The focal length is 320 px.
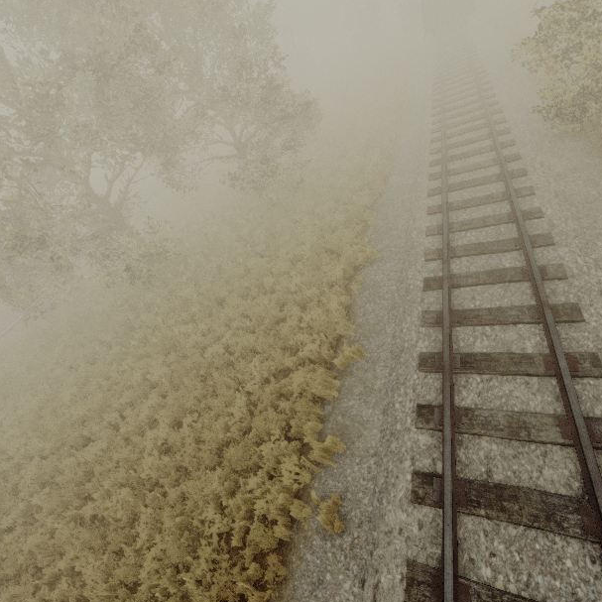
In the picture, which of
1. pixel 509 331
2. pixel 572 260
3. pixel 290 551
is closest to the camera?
pixel 290 551

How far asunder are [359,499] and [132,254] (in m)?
10.2

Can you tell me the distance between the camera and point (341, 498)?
4870mm

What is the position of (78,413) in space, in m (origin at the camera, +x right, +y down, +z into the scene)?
(-6.30, 3.17, 8.97)

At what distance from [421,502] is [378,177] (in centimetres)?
1150

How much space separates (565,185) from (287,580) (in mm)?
10166

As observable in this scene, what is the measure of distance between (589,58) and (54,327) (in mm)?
21497

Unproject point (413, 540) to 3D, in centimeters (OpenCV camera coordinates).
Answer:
(142, 303, 407)

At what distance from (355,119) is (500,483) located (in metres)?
21.2

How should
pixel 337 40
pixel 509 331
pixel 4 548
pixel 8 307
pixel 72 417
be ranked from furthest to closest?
pixel 337 40 > pixel 8 307 > pixel 72 417 > pixel 4 548 > pixel 509 331

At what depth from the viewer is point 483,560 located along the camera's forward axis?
370cm

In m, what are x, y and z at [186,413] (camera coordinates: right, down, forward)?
(-2.65, 2.60, 7.38)

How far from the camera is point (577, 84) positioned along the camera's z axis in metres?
8.21

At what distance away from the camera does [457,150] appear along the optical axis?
1113cm

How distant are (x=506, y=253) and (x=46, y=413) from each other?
12989 mm

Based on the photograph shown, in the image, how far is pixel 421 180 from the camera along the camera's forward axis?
10.7 metres

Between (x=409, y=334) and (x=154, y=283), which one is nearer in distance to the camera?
(x=409, y=334)

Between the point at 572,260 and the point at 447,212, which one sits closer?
the point at 572,260

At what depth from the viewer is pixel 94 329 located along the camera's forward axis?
41.1 ft

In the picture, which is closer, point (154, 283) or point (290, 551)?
point (290, 551)

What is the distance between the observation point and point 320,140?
1979 centimetres

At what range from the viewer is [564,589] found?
332 centimetres

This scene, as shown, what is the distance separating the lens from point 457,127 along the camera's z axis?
12486mm
